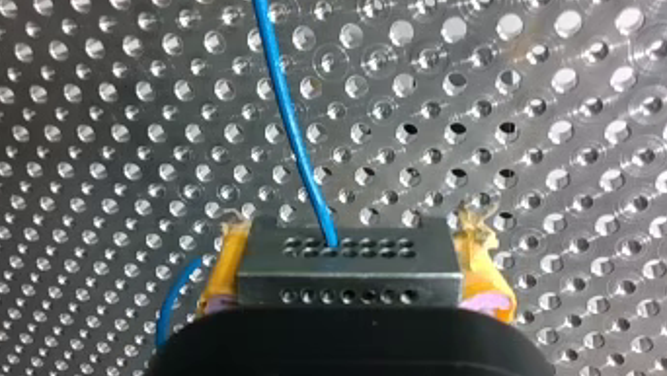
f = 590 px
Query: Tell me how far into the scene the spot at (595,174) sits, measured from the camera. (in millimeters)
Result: 230 millimeters.
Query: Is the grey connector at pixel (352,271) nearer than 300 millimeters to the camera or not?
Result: Yes.
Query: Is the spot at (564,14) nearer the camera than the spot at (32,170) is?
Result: Yes.
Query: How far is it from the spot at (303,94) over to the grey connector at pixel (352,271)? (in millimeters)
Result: 157 millimeters.
